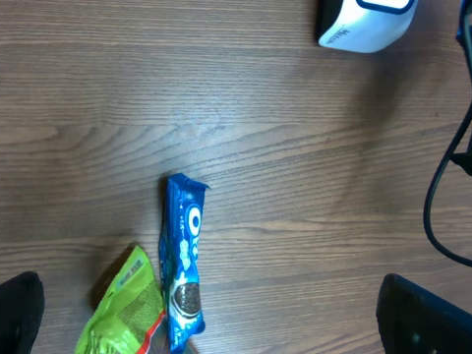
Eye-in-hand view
[request] Horizontal alignment with the blue packet @ 184,190 requires moving which way, left or right?
[reply] left
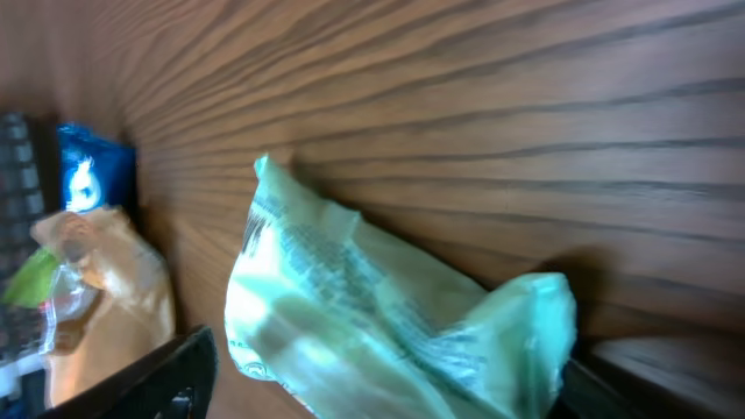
[request] Horizontal alignment with the blue packet @ 97,161 requires moving which way, left or right?
[reply] left
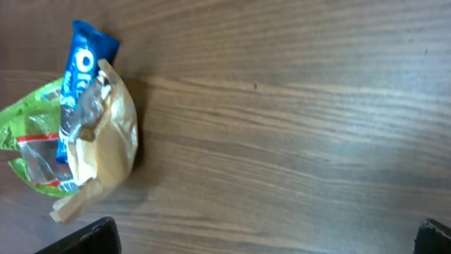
[request] Horizontal alignment with the blue packet requires moving which way, left or right?
[reply] left
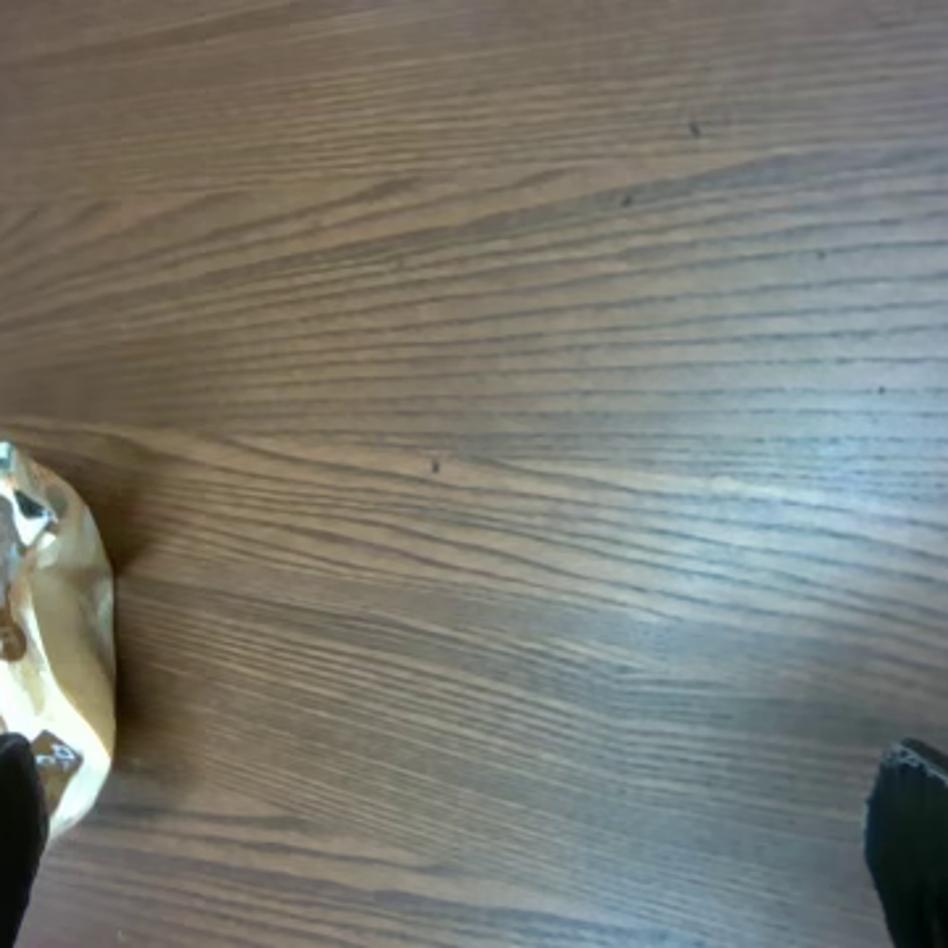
[request] Horizontal alignment with the tan packet requires moving which way, left or right?
[reply] left
